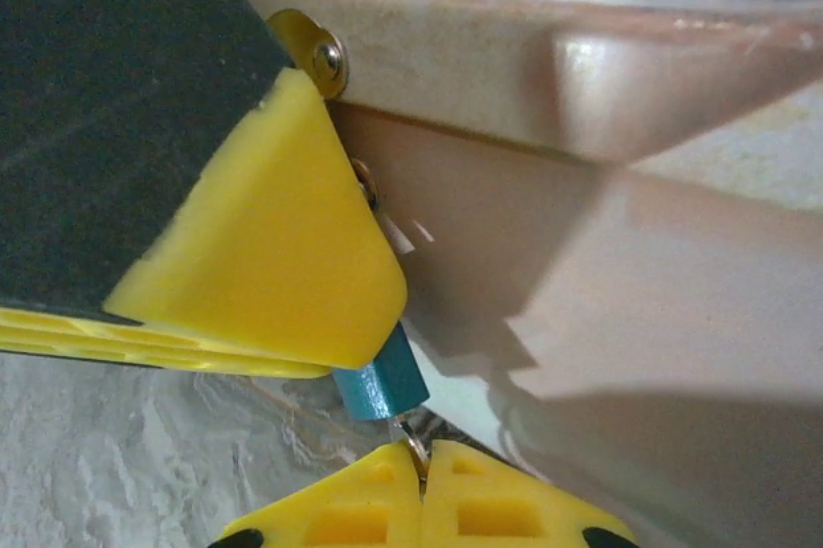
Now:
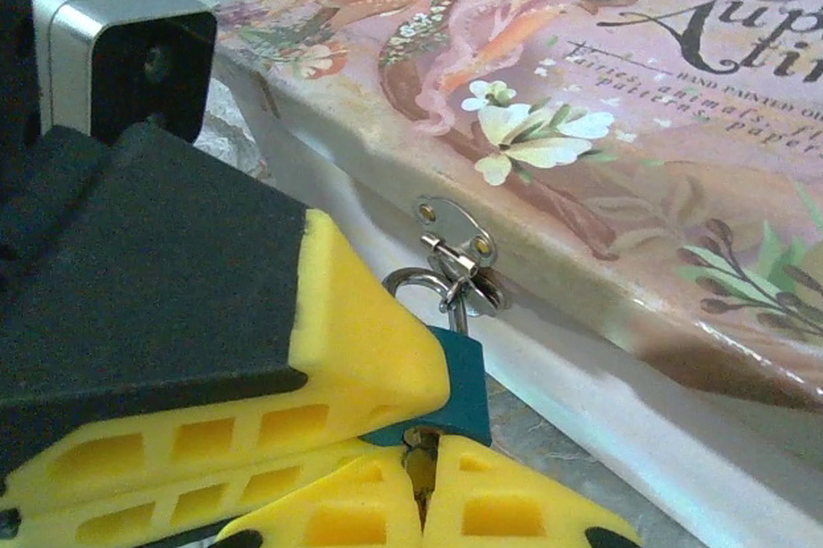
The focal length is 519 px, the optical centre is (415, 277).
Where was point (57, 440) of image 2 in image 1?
out of view
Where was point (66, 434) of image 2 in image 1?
out of view
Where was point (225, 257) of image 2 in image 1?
moved
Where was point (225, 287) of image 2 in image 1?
moved
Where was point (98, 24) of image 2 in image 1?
out of view
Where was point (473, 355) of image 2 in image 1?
moved
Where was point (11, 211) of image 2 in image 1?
out of view
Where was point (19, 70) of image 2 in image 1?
out of view
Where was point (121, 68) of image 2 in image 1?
out of view
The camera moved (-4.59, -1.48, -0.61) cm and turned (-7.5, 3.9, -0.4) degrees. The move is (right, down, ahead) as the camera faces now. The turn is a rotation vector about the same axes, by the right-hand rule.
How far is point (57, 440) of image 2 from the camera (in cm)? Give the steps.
Same point in image 1: out of view, so can't triangulate
Depth: about 5.6 cm
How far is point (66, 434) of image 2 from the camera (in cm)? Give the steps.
Same point in image 1: out of view, so can't triangulate
Depth: about 5.6 cm
